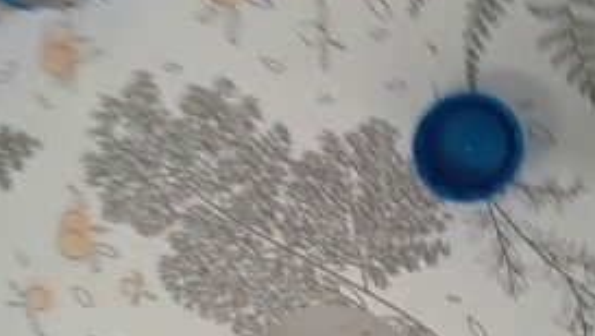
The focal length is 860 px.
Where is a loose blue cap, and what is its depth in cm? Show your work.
Pixel: (469, 144)
Opposite edges: (468, 90), (468, 201)
Span in the image = 201 - 90 = 111 px
True span ≈ 3.1 cm
Depth = focal length × true span / span in the image = 860 × 3.1 / 111 = 24.0 cm
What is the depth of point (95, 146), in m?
0.28
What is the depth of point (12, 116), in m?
0.28
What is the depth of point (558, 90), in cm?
23.8
